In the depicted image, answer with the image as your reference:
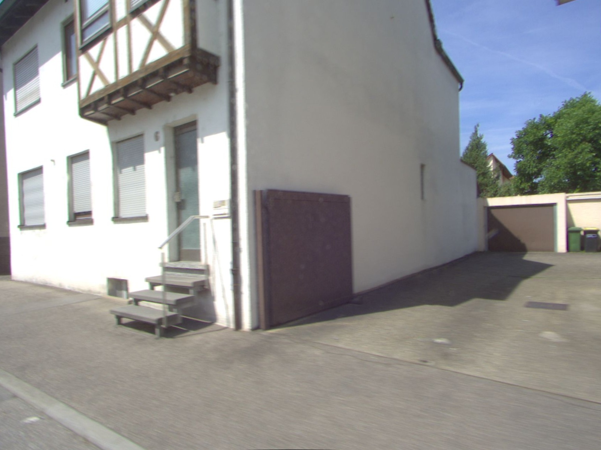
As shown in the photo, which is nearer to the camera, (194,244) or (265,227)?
(265,227)

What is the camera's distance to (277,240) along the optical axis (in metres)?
5.16

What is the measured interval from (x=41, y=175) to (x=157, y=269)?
220 inches

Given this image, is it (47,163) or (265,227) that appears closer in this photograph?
(265,227)

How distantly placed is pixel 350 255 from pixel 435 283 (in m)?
3.37

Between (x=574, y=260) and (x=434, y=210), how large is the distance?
6.39 meters

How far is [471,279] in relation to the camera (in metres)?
9.65

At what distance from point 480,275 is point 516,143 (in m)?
30.7

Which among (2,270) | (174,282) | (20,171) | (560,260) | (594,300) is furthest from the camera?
(560,260)

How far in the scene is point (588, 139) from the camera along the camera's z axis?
2997 cm

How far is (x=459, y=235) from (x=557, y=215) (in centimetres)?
593

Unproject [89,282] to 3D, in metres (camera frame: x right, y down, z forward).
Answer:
(-4.40, 1.14, 7.53)

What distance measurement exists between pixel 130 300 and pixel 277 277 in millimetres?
3106

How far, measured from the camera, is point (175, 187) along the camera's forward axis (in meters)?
6.00

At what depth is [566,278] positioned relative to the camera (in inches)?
386

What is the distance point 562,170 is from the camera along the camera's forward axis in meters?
30.9

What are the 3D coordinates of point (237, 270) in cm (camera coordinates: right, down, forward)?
(-83, 58, 485)

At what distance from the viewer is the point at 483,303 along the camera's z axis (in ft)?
22.0

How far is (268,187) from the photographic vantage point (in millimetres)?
5240

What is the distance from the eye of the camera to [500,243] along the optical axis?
18270 mm

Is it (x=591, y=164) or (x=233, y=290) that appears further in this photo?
(x=591, y=164)

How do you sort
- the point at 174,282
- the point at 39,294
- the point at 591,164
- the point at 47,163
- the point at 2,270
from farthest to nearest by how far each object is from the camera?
the point at 591,164 > the point at 2,270 > the point at 47,163 > the point at 39,294 > the point at 174,282

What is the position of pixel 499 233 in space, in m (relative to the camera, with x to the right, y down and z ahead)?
(9.70, 0.40, 18.25)
